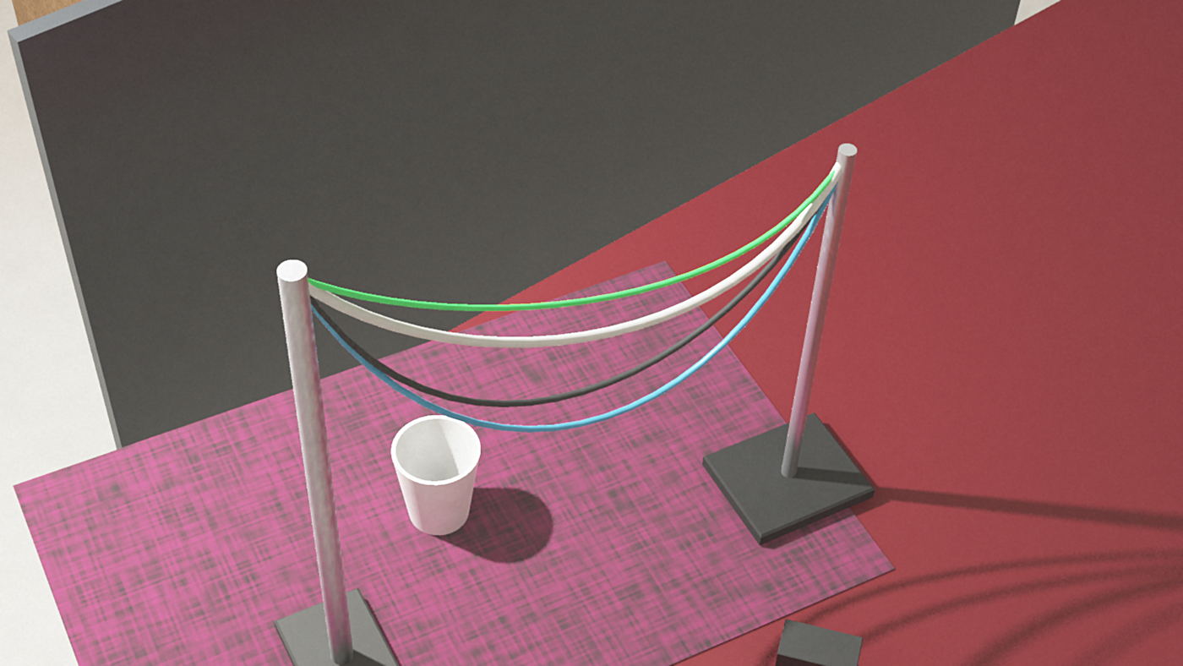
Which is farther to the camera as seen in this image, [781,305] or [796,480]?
[781,305]

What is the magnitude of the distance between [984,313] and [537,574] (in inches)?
20.89

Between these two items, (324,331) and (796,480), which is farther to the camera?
(324,331)

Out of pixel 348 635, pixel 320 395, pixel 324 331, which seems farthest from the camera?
pixel 324 331

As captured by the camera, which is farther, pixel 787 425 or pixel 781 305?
pixel 781 305

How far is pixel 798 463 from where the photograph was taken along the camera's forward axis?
157.0 cm

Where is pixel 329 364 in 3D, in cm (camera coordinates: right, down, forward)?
(-31.1, 3.8, 210.6)

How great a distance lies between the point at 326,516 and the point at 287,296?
22.8cm

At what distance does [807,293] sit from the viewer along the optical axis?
1735mm

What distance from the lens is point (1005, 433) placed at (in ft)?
5.33

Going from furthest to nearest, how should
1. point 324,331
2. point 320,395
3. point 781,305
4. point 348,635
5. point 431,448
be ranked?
point 324,331
point 781,305
point 431,448
point 348,635
point 320,395

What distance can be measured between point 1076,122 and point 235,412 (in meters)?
0.95

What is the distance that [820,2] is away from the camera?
90.83 inches

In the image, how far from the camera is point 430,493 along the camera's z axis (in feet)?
4.81

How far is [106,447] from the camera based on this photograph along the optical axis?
8.101 ft

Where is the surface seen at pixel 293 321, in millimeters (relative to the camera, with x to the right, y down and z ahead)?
(-188, -7, 1121)

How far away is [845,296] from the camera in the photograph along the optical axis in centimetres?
173.4

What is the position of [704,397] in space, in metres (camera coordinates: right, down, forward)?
(0.104, 0.060, 1.638)

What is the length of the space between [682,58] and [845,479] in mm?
791

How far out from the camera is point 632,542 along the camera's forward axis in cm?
152.5

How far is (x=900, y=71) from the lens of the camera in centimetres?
254.6

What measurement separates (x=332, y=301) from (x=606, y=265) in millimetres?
648

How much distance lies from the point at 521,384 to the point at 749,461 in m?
0.23
